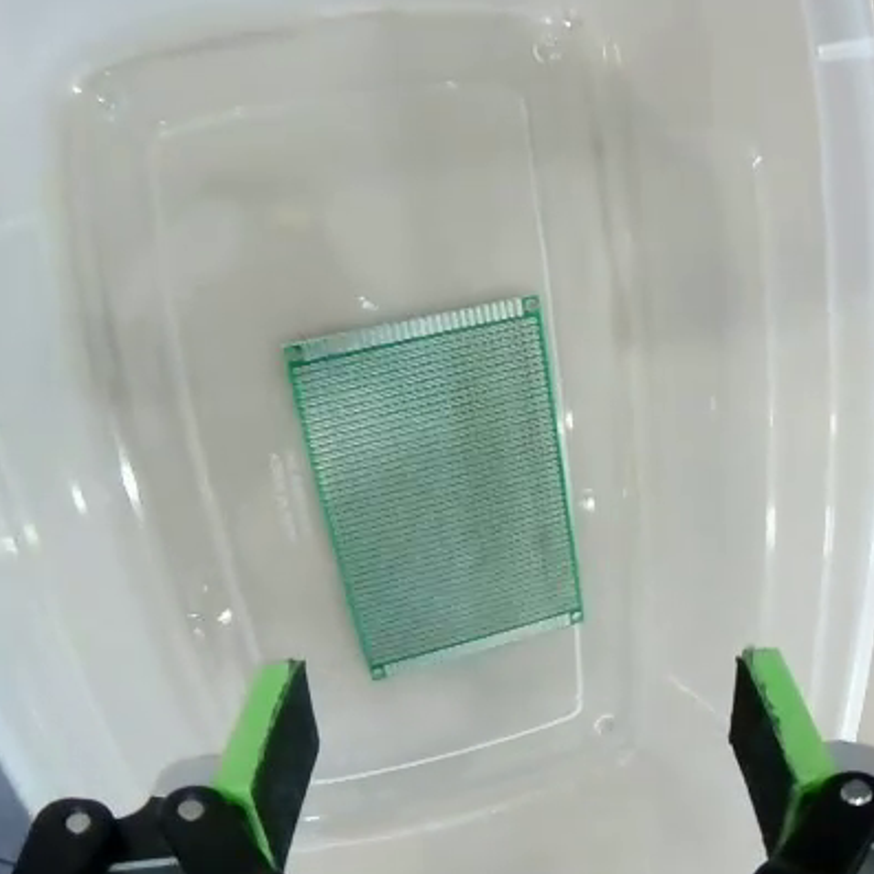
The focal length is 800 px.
the green PCB @ <425, 412> aperture needed (centimeters): 8
